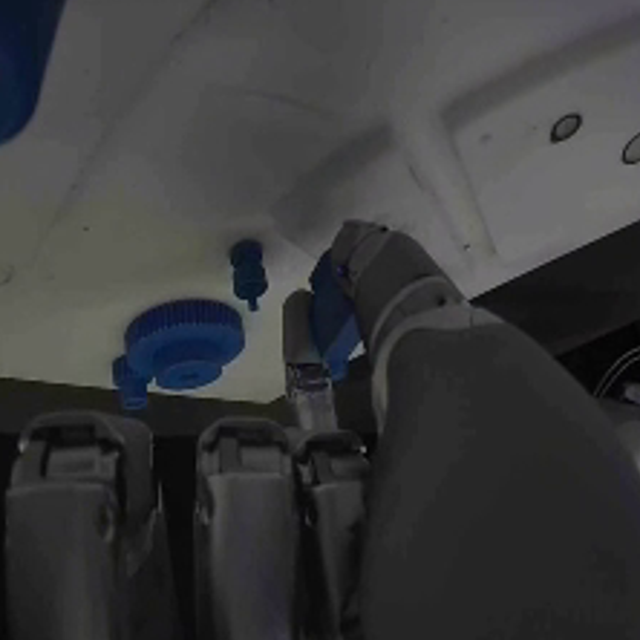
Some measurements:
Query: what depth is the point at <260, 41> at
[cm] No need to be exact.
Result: 9
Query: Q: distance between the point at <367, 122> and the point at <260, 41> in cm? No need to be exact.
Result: 4
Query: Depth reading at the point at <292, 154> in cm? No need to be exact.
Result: 12
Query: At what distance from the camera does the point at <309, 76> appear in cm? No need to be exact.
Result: 10
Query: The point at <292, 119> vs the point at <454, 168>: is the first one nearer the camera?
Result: Yep.
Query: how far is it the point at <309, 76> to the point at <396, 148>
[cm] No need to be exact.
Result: 4
